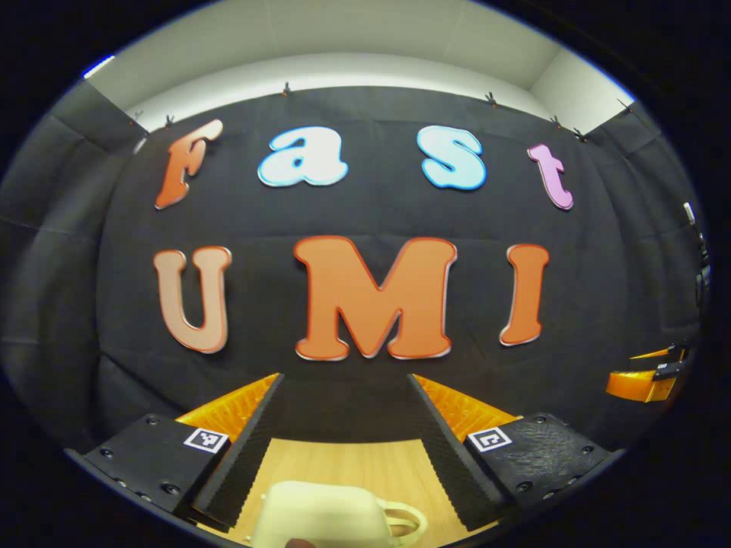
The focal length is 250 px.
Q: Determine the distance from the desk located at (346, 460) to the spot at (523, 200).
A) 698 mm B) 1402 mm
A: A
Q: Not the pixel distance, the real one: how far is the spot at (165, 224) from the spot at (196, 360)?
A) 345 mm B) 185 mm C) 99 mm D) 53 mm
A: A
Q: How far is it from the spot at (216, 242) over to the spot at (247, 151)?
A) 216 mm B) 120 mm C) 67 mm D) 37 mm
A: A
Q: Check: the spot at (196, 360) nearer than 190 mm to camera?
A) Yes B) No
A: B
